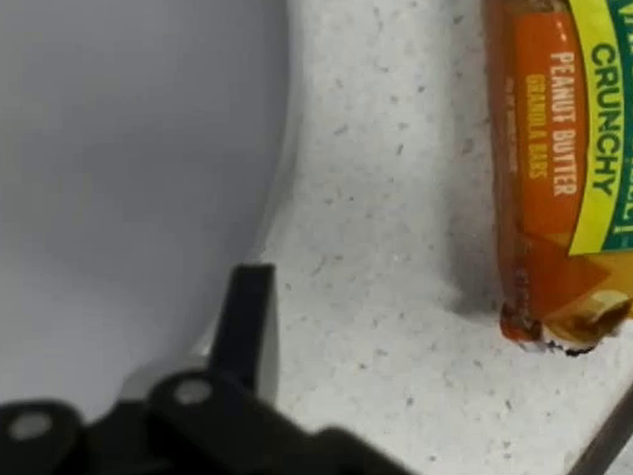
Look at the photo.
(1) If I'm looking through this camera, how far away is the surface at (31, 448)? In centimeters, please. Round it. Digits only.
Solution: 10
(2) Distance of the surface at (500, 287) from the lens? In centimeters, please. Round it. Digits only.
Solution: 25
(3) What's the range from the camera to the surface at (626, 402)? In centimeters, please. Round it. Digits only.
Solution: 26
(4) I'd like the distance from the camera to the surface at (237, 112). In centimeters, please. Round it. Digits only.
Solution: 23
